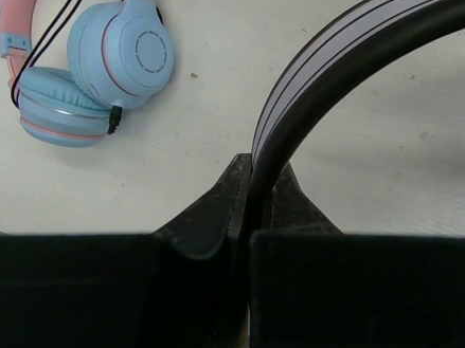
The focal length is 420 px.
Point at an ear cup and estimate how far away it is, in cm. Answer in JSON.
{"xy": [59, 114], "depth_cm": 32.2}
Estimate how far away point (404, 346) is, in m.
0.030
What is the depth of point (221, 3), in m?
0.364
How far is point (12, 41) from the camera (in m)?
0.403
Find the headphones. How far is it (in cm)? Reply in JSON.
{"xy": [121, 49], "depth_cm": 30.6}
